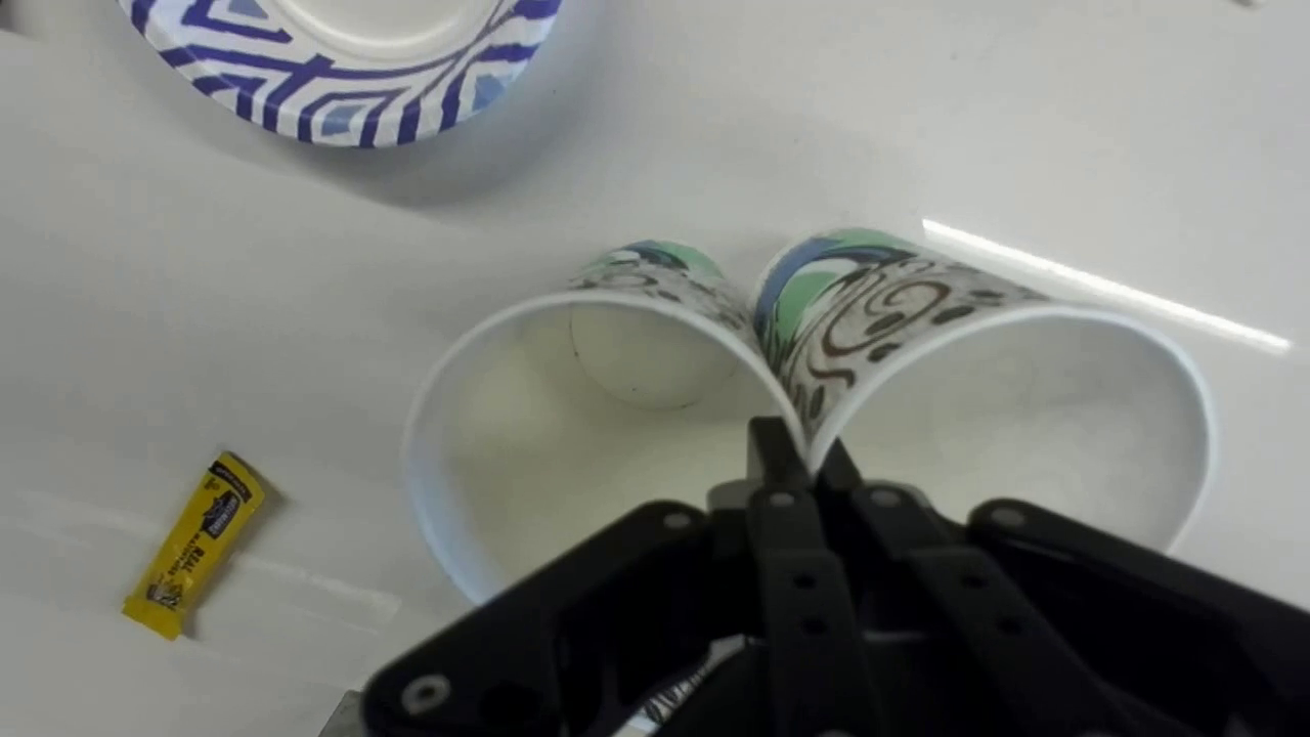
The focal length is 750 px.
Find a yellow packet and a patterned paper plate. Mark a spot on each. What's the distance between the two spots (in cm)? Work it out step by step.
Yellow packet: pixel (193, 547), depth: about 33.0 cm
Patterned paper plate: pixel (410, 97), depth: about 22.8 cm
Difference in the image plane: about 20.6 cm
Depth difference = 33.0 - 22.8 = 10.2 cm
Distance = sqrt(difference in the image plane^2 + depth difference^2) = sqrt(20.6^2 + 10.2^2) = 23.0 cm
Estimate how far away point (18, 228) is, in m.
0.29
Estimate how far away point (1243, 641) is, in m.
0.09
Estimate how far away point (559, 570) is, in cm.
10.7
